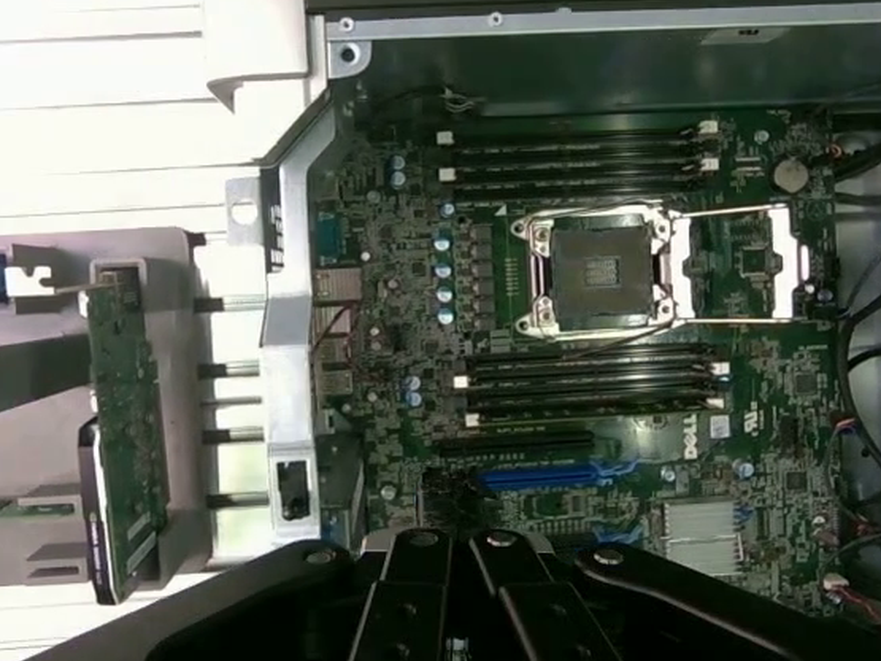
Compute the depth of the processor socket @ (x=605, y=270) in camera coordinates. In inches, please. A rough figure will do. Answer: 14 in, roughly.
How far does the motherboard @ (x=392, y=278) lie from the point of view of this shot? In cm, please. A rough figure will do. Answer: Maybe 36 cm.
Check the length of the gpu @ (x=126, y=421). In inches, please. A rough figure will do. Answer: 7 in or so.
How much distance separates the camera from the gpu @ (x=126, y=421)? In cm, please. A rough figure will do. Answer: About 32 cm.
